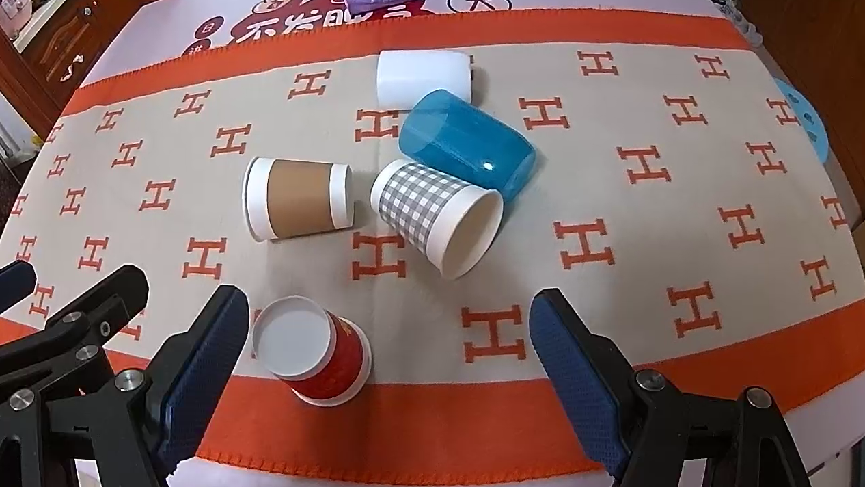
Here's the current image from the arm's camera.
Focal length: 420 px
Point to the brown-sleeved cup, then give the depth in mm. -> column 299, row 198, 340mm
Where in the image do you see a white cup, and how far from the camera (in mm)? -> column 423, row 77, 407mm
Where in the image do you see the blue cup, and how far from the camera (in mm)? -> column 467, row 146, 342mm
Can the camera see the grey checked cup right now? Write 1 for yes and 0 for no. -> 1
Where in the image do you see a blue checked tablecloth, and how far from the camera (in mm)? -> Not in frame
